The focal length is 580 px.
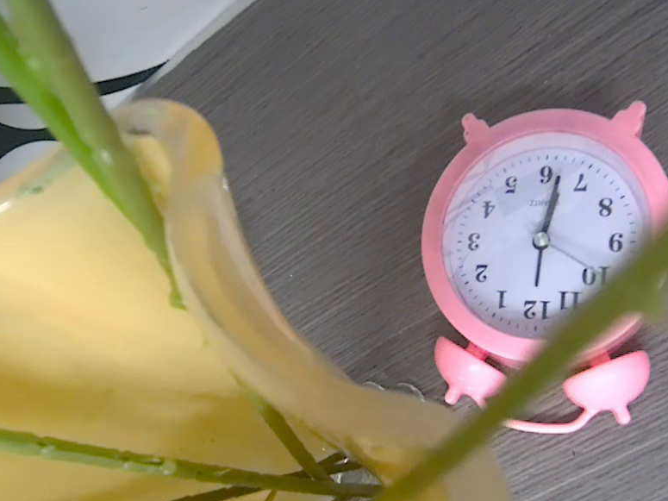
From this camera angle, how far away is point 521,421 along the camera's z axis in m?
0.271

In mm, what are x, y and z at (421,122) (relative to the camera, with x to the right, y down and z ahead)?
(49, -64, 334)

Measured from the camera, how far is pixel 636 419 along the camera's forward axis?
0.252m

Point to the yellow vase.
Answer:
(21, 368)

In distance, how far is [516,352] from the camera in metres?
0.244

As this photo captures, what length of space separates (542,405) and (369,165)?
15.6 cm

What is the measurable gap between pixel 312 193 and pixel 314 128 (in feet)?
0.124

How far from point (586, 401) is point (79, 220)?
22.3cm

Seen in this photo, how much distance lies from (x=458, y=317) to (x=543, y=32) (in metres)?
0.157

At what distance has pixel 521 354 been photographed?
0.244m

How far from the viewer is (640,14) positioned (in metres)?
0.300

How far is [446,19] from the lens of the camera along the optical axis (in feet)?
1.128

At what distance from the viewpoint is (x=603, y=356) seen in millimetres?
255

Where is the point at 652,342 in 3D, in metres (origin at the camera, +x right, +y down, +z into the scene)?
(0.146, 0.040, 0.258)

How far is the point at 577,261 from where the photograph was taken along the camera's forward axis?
0.835 ft
